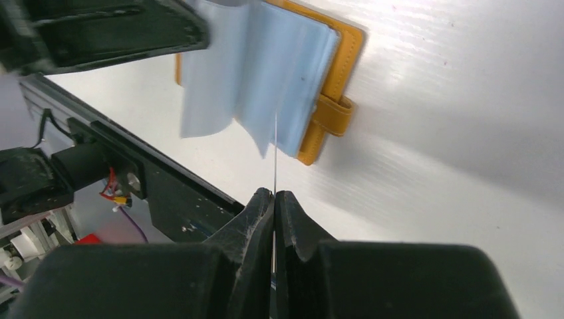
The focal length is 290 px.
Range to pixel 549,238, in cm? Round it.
16 centimetres.

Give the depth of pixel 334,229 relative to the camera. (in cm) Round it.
25 centimetres.

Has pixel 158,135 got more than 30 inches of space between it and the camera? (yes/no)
No.

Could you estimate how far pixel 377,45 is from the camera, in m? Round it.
0.17 metres.

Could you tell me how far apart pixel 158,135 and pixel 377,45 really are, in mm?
277 millimetres.

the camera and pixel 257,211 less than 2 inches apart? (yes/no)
No.

